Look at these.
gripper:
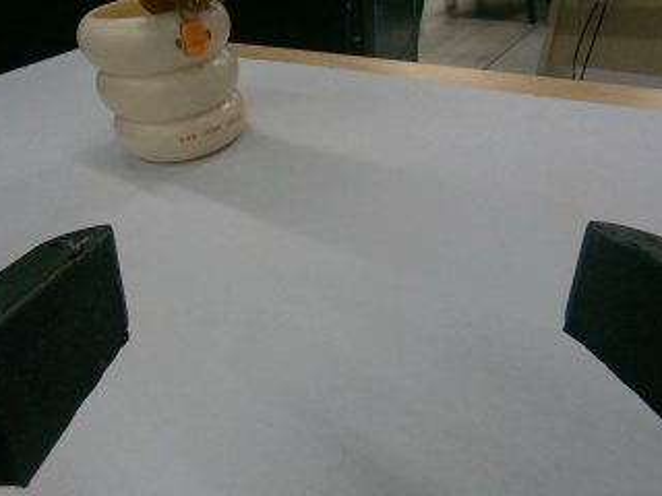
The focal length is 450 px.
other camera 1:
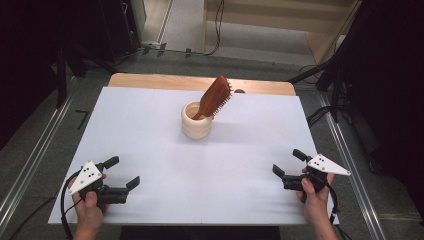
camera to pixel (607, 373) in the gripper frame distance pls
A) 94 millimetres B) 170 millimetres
B
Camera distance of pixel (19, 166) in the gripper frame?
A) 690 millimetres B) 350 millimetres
B
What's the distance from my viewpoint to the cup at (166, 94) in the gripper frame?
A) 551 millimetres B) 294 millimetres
B
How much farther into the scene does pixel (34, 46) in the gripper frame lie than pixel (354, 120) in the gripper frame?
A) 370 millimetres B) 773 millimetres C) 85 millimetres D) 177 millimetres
B
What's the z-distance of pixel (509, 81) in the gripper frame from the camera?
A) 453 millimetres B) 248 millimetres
A
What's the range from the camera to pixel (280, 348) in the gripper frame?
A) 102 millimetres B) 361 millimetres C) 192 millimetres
C
